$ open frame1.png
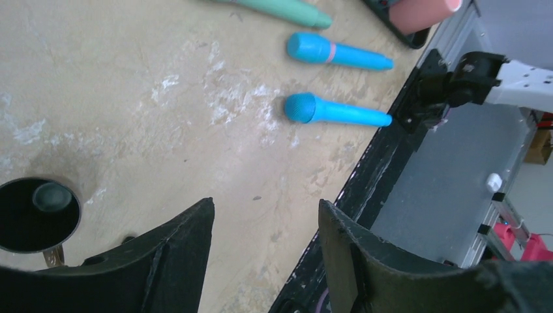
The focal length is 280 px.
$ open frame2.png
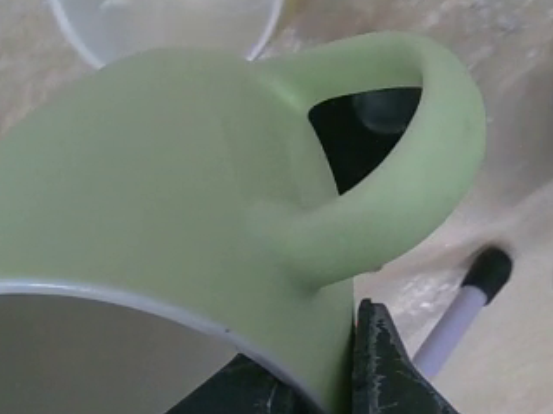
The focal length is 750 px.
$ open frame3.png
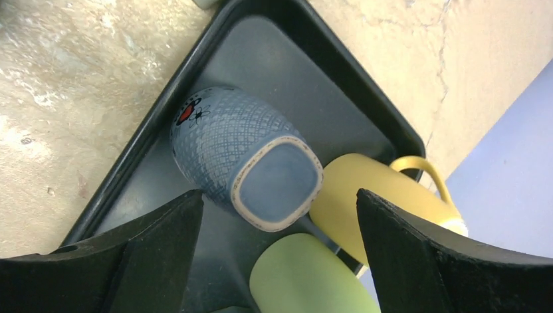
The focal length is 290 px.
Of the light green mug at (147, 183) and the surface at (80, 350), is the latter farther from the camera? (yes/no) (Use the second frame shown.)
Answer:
Yes
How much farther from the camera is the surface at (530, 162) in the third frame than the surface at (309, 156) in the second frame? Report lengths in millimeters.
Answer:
196 mm
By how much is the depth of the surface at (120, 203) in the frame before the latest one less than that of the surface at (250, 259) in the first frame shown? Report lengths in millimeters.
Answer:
341 mm
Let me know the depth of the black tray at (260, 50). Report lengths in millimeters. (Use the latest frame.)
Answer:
194 mm
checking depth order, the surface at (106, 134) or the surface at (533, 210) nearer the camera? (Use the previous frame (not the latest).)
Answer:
The surface at (106, 134)
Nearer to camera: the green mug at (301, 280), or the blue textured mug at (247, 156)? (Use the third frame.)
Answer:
The blue textured mug
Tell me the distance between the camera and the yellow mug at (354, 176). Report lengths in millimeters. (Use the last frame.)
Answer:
231 mm
